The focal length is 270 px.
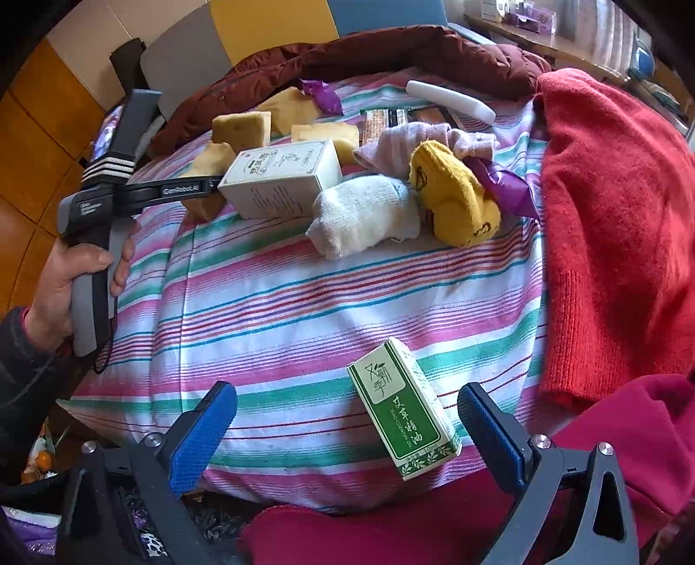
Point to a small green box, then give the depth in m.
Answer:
(404,417), 0.119 m

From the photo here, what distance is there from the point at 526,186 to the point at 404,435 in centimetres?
18.2

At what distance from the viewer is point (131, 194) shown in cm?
12.5

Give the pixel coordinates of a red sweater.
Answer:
[617,226]

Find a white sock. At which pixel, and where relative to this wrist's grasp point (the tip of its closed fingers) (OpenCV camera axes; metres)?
(365, 213), offset (0.012, -0.096, 0.039)

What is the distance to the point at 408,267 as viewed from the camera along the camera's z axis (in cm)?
18.7

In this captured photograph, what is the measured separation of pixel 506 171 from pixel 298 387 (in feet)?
0.676

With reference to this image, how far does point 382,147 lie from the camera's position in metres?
0.190

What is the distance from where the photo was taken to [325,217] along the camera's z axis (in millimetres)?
169

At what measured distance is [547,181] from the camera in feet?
0.548

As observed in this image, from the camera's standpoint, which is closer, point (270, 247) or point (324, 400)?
point (324, 400)

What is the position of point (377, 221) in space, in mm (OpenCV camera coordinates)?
(21, -56, 171)

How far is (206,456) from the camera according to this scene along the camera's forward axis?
0.075 metres

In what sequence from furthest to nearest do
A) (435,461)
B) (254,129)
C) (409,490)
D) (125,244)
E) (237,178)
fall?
(254,129) → (237,178) → (125,244) → (409,490) → (435,461)

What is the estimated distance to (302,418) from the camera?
165mm

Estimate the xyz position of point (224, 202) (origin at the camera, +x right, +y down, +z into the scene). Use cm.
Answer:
(-13.5, -11.4, 26.0)

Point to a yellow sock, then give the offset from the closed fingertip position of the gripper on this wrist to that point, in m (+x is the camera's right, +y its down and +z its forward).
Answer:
[456, 196], offset (0.068, -0.104, 0.018)

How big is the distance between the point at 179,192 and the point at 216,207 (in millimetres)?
93

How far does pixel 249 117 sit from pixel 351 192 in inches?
6.70

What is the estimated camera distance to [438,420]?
0.111m

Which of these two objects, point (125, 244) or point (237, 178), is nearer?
point (125, 244)
